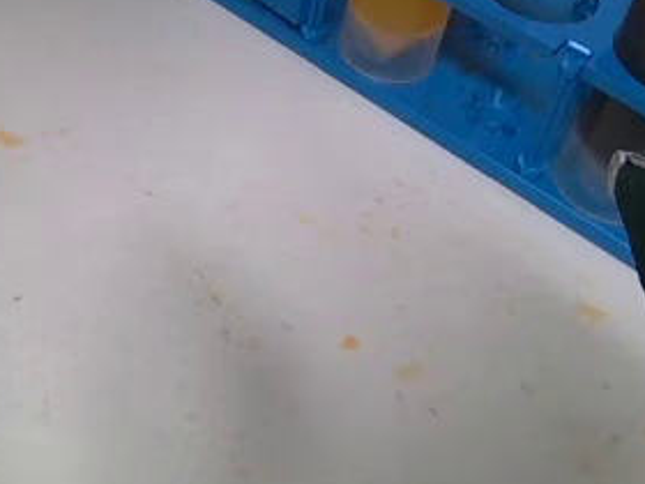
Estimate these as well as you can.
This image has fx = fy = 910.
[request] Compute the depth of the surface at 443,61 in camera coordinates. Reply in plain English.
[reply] Along the camera's viewing axis, the surface at 443,61 is 26.4 cm out.
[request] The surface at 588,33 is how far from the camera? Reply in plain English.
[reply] Along the camera's viewing axis, the surface at 588,33 is 21.5 cm out.
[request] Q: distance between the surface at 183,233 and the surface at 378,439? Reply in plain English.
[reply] A straight line from the surface at 183,233 to the surface at 378,439 would be 6.7 cm long.
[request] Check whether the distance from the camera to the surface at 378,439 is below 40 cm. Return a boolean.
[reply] True
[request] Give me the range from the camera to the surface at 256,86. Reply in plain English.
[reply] In camera coordinates, the surface at 256,86 has a depth of 25.5 cm.
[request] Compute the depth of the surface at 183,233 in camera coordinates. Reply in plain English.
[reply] The camera is separated from the surface at 183,233 by 22.2 cm.
